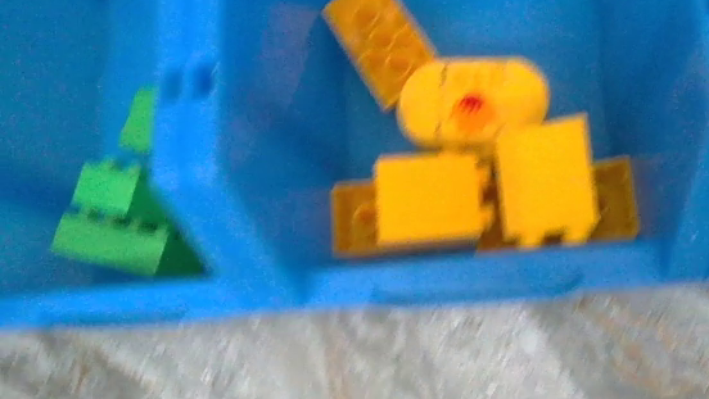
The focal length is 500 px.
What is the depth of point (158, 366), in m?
0.263
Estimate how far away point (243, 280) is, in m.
0.179
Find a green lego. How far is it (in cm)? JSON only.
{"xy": [138, 130], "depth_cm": 24.4}
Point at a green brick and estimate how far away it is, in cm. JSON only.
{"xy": [118, 191], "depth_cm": 22.4}
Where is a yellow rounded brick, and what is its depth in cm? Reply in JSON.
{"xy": [460, 101], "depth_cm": 21.0}
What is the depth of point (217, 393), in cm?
25.4
